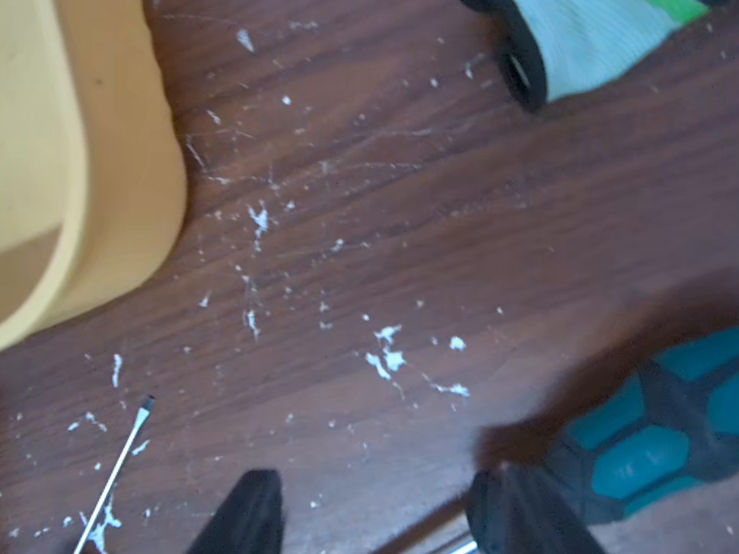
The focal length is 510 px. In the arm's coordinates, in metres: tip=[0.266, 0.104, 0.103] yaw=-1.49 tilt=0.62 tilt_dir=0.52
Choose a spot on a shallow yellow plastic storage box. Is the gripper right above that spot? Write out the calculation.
Shallow yellow plastic storage box: at (49, 160)
Going straight down, the gripper lands at: (462, 388)
Gap right in the image ≈ -0.186 m
Gap up in the image ≈ 0.083 m
Image right, in the arm's axes = (cos(yaw), sin(yaw)) = (cos(-1.49), sin(-1.49)) = (0.081, -0.997)
Image up, in the arm's axes = (-sin(yaw), cos(yaw)) = (0.997, 0.081)
Move = gap right × image right + gap up × image up = -0.186 × (0.081, -0.997) + 0.083 × (0.997, 0.081) = (0.068, 0.192) m
Target = tip + move = (0.266, 0.104) + (0.068, 0.192) = (0.334, 0.296) m
Distance to move = √(0.068² + 0.192²) = 0.204 m
Lined up (within 0.02 m)? 0.204 ≥ 0.02, so no
